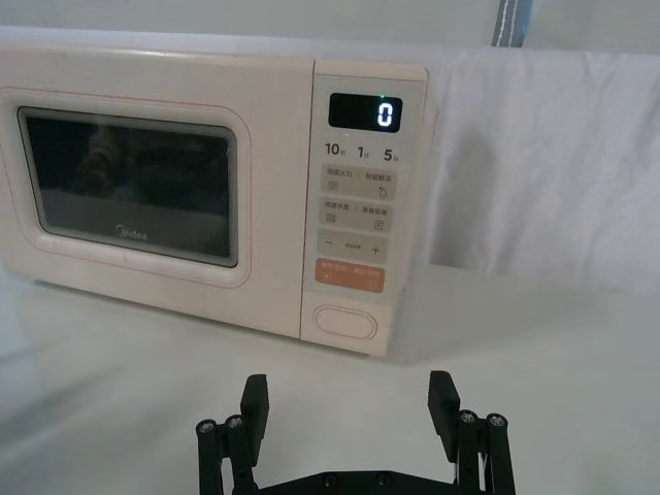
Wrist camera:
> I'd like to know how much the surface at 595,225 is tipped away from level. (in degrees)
87°
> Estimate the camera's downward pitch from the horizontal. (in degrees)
23°
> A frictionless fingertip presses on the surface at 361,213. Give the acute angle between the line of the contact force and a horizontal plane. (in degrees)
1°
